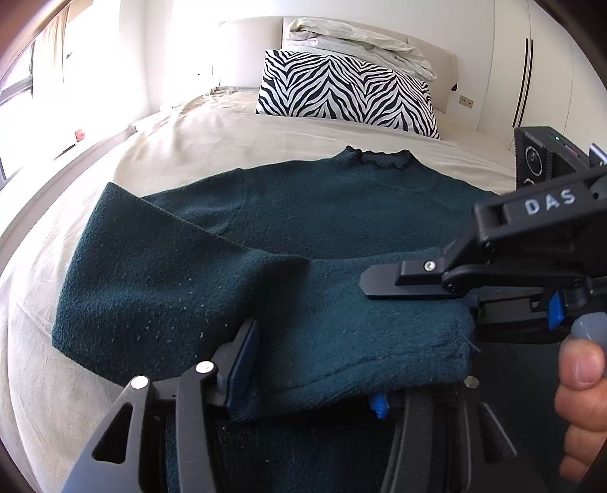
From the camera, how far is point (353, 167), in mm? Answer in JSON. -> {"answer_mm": 293}
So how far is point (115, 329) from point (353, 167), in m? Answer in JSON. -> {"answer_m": 0.310}
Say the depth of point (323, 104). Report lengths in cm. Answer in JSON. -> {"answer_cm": 58.8}
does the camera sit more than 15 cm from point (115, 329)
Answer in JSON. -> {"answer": false}
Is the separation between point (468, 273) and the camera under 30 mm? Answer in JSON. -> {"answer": false}
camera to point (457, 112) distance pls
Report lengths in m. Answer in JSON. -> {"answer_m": 1.539}
